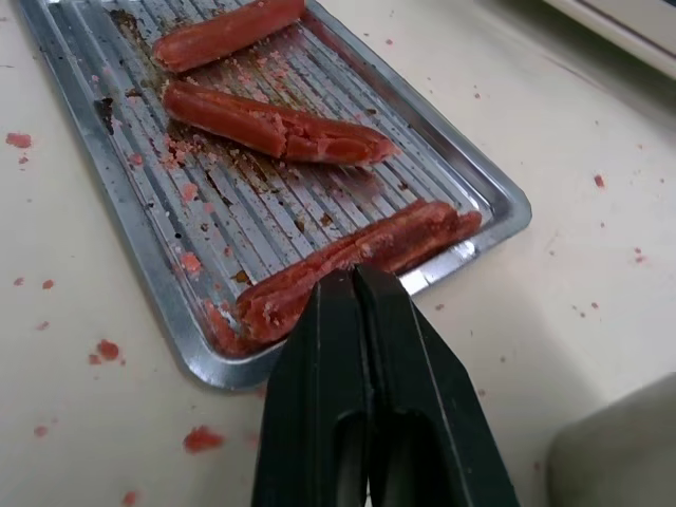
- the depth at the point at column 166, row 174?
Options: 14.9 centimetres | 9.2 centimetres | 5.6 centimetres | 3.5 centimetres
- 14.9 centimetres
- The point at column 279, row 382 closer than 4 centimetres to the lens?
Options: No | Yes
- No
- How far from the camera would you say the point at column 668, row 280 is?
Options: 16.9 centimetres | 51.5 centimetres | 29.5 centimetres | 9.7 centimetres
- 16.9 centimetres
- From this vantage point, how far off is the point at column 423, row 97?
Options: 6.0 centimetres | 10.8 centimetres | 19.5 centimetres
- 19.5 centimetres
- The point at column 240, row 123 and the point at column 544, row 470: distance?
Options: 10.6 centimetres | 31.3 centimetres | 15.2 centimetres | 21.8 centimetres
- 15.2 centimetres
